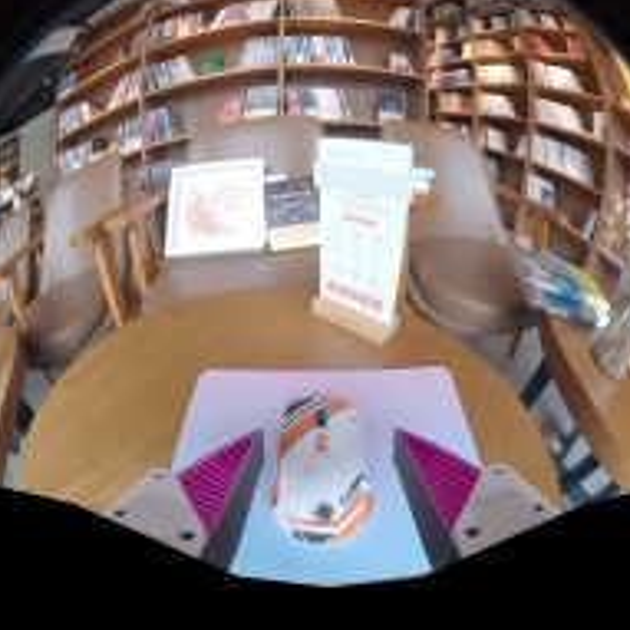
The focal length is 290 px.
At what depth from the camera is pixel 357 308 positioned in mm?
339

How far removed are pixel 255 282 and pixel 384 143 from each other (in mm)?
456

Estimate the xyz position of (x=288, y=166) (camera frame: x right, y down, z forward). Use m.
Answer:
(-0.083, -0.445, 0.782)

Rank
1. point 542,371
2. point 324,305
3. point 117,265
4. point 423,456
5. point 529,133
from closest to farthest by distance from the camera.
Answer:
point 423,456 < point 324,305 < point 542,371 < point 117,265 < point 529,133

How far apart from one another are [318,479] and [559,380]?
0.373 meters

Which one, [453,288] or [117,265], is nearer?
[453,288]

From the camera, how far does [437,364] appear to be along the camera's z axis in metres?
0.290

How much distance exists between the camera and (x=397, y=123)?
76.0 cm

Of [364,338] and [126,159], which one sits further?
[126,159]

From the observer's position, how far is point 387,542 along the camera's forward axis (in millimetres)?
149

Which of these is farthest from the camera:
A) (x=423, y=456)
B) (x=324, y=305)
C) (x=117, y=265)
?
(x=117, y=265)

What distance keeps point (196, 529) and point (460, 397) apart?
0.262m

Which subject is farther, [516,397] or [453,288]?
[453,288]

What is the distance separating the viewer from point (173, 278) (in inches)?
25.77

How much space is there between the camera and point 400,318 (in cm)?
35.5

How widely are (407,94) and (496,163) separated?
1.333m

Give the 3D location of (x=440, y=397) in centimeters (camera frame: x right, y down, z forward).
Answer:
(12.0, 7.9, 25.2)

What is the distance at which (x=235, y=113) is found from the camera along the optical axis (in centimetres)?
144.2

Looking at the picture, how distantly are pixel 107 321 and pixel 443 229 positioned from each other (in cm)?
107.0

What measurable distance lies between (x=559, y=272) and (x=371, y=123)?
4.939 feet

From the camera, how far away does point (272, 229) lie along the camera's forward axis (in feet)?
2.474

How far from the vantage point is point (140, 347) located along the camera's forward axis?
317 mm

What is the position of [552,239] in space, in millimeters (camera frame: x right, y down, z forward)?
(1880, -635, 1647)
